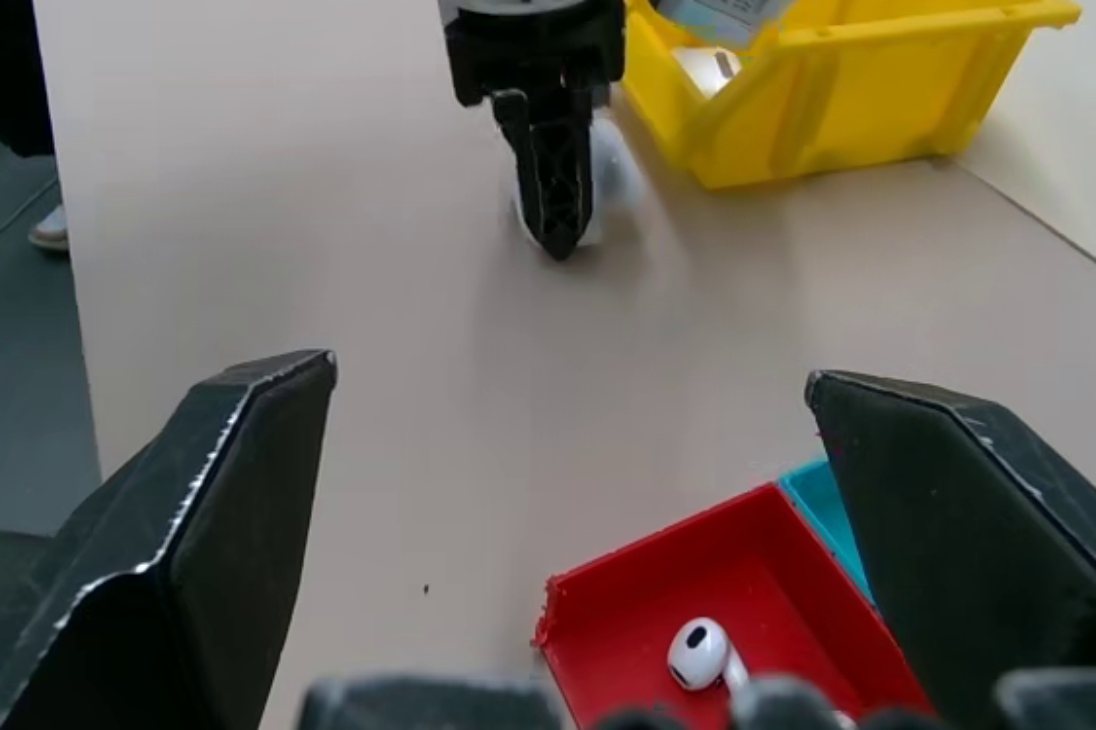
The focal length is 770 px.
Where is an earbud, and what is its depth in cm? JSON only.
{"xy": [705, 658], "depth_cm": 20.0}
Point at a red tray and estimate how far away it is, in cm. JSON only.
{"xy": [748, 565], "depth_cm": 22.8}
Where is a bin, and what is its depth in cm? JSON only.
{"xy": [886, 65], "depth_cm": 32.1}
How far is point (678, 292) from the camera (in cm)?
30.8
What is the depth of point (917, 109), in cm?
34.7
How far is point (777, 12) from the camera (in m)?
0.277
